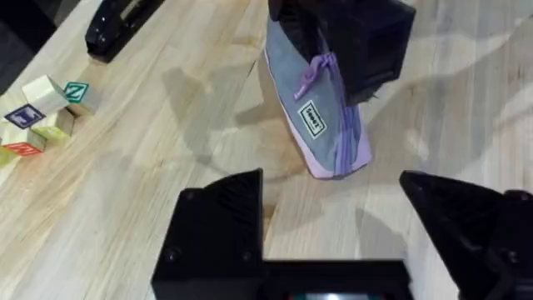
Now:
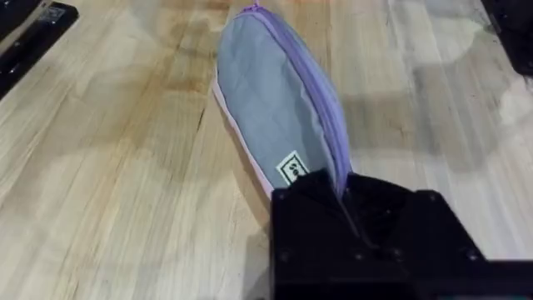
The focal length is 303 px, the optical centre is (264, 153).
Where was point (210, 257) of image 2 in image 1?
[242, 157]
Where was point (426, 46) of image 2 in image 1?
[466, 18]
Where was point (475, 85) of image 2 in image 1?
[504, 57]
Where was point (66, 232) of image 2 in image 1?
[159, 129]
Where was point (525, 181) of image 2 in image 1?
[516, 144]
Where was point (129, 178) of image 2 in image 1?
[199, 102]
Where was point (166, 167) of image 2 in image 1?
[223, 97]
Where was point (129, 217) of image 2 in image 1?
[196, 126]
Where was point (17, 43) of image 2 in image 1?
[138, 5]
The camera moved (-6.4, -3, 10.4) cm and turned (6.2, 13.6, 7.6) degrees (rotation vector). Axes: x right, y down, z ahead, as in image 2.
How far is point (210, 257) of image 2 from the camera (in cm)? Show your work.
Match in image 1: (242, 157)
Lens distortion: small
With the camera's turn undone = (242, 157) rotated by (-6.2, -13.6, -7.6) degrees = (170, 199)
Disparity in y = 199 - 257 = -58 px
Pixels from centre = 199 - 153 = 46 px
Depth = (focal length · move down - pixels from centre · move ahead) / disparity = (303 · (-3) - 46 · 10.4) / (-58) = (-909 - 478.4) / (-58) = -1387.4 / (-58) = 23.9 cm
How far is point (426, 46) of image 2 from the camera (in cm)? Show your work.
Match in image 1: (466, 18)
Lens distortion: small
With the camera's turn undone = (466, 18) rotated by (-6.2, -13.6, -7.6) degrees = (355, 50)
Disparity in x = 355 - 426 = -71 px
Pixels from centre = 355 - 264 = 91 px
Depth = (focal length · move right - pixels from centre · move ahead) / disparity = (303 · (-6.4) - 91 · 10.4) / (-71) = (-1939.2 - 946.4) / (-71) = -2885.6 / (-71) = 40.6 cm
